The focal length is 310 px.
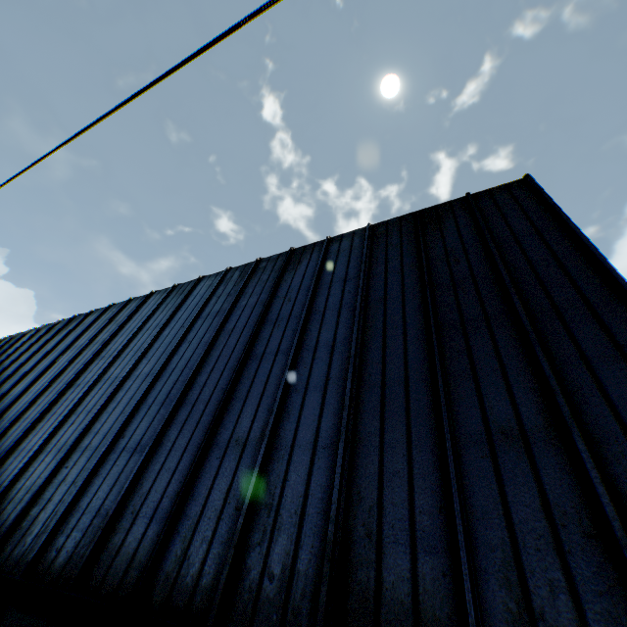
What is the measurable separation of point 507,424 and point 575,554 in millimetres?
1402

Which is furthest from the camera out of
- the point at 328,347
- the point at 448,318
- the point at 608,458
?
the point at 328,347

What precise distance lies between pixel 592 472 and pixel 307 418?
381 cm

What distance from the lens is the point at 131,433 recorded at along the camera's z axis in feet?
24.0

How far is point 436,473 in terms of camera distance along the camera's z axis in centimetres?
408

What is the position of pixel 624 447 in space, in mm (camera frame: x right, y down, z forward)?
(3473, 1493, 3500)

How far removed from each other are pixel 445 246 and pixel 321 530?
256 inches

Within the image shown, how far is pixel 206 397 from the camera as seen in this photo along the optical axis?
23.5 ft

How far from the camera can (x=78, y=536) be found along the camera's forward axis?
5.73 metres

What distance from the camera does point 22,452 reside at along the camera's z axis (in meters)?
8.70

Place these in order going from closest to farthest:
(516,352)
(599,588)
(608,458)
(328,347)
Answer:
(599,588)
(608,458)
(516,352)
(328,347)

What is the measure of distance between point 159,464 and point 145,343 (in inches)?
216

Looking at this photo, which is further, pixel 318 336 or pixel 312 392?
pixel 318 336

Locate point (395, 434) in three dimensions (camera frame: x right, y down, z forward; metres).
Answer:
(1.22, 1.81, 4.69)

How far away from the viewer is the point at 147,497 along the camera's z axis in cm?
574

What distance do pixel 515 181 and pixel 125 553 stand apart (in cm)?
1183

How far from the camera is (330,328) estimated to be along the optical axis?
7.14 m

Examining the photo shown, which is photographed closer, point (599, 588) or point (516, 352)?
point (599, 588)

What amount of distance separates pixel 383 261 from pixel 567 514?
6171 millimetres

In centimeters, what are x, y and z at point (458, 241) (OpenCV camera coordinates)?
(350, -174, 759)

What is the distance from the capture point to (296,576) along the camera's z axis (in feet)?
12.7

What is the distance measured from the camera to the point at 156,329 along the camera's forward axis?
1107 cm

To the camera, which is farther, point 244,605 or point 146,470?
point 146,470
